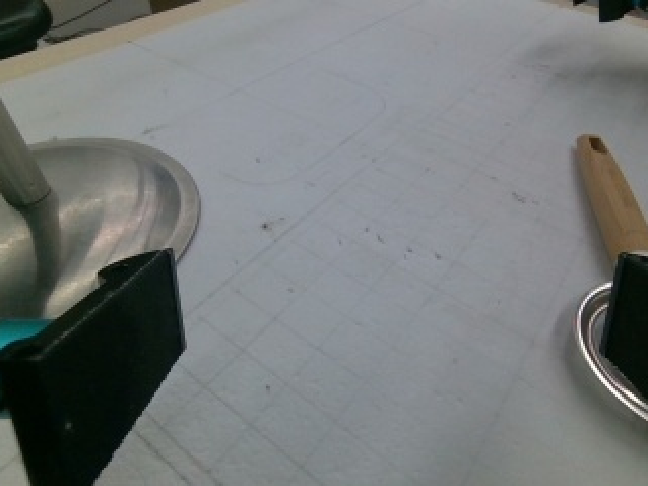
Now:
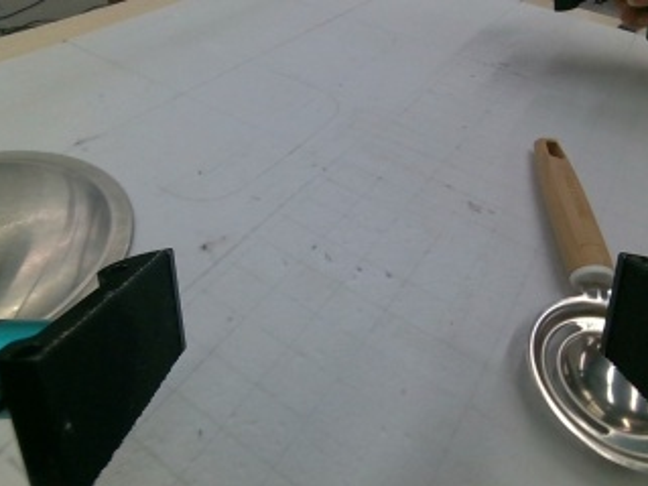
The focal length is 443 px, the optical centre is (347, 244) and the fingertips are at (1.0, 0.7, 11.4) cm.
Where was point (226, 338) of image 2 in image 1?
[288, 307]
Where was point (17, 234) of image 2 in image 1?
[99, 208]
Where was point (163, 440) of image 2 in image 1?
[234, 392]
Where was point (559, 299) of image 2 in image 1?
[603, 283]
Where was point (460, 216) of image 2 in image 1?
[504, 205]
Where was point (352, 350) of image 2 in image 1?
[405, 322]
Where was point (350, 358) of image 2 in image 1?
[404, 329]
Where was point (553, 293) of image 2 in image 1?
[597, 278]
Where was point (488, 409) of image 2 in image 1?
[536, 380]
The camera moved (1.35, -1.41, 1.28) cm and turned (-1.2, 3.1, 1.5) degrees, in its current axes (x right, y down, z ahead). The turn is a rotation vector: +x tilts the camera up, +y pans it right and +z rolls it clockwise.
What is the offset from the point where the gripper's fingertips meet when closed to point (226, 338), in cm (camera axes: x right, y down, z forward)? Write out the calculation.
Same point in image 1: (288, 307)
Lens distortion: small
Corrected for the turn = (288, 307) rotated by (1.2, -3.1, -1.5) degrees = (265, 300)
Shift in x = 265 - 226 = 39 px
Pixels from centre = 265 - 347 = -82 px
Depth = (focal length * move right - pixels from centre * move ahead) / shift = (443 * 1.35 - (-82) * 1.28) / 39 = (598.05 - (-104.96)) / 39 = 703.01 / 39 = 18.0 cm
Right of the camera = (x - centre x) * depth / focal length = (226 - 347) * 18.0 / 443 = -4.9 cm
Down from the camera = (y - centre y) * depth / focal length = (338 - 244) * 18.0 / 443 = 3.8 cm
From the fingertips = (right, down, depth) - fingertips = (-4.9, 3.8, 18.0) - (1.0, 0.7, 11.4) = (-5.9, 3.1, 6.6) cm
Would closing now pinch that exact spot? no
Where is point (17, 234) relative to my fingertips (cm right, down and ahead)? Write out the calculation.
Same point in image 1: (99, 208)
Lens distortion: small
Corrected for the turn = (99, 208) rotated by (1.2, -3.1, -1.5) degrees = (65, 204)
Shift in x = 65 - 17 = 48 px
Pixels from centre = 65 - 347 = -282 px
Depth = (focal length * move right - pixels from centre * move ahead) / shift = (443 * 1.35 - (-282) * 1.28) / 48 = (598.05 - (-360.96)) / 48 = 959.01 / 48 = 20.0 cm
Right of the camera ~ -15.1 cm
Down from the camera ~ -0.4 cm
From the fingertips = (right, down, depth) - fingertips = (-15.1, -0.4, 20.0) - (1.0, 0.7, 11.4) = (-16.1, -1.1, 8.6) cm
Would closing now pinch that exact spot? no
